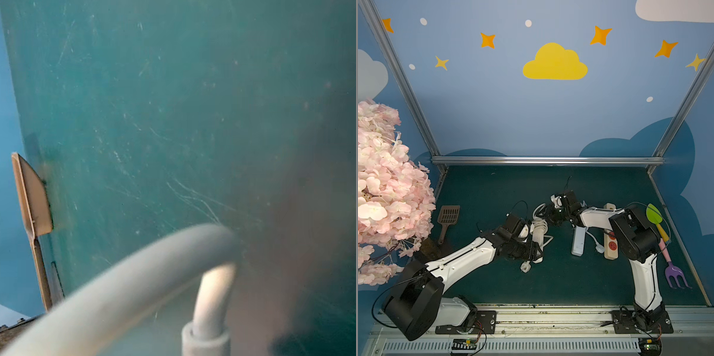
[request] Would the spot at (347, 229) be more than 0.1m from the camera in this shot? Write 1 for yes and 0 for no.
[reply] 0
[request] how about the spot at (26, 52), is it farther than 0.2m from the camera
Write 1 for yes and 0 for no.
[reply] 1
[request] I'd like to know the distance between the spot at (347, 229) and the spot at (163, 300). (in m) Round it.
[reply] Best guess: 0.05m.
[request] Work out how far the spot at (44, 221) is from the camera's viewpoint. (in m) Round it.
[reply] Approximately 0.44m.
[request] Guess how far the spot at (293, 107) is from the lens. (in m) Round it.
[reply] It's about 0.09m away.
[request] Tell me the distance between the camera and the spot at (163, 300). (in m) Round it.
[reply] I'd say 0.06m.
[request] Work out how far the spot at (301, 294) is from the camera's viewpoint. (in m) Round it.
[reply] The depth is 0.10m.
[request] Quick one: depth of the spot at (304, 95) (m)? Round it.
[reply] 0.09m or so.
